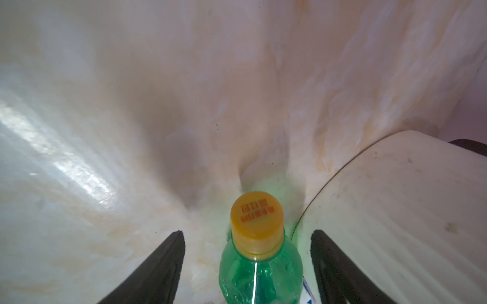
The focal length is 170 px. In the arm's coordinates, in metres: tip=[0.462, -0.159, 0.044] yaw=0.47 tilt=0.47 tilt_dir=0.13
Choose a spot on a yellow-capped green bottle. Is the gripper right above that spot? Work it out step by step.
Yellow-capped green bottle: pixel (261, 265)
Going straight down, the gripper lands at: (244, 242)
Offset right in the image ≈ 0.006 m
Offset up in the image ≈ -0.015 m
Image right, in the arm's axes = (cos(yaw), sin(yaw)) = (cos(0.47), sin(0.47)) = (0.892, 0.453)
Image up, in the arm's axes = (-sin(yaw), cos(yaw)) = (-0.453, 0.892)
Move = offset right × image right + offset up × image up = 0.006 × (0.892, 0.453) + (-0.015) × (-0.453, 0.892) = (0.012, -0.011) m
Target = tip + move = (0.462, -0.159) + (0.012, -0.011) = (0.474, -0.170) m
Length of the move = √(0.012² + (-0.011)²) = 0.016 m
Lined up (within 0.02 m)? 0.016 < 0.02, so yes
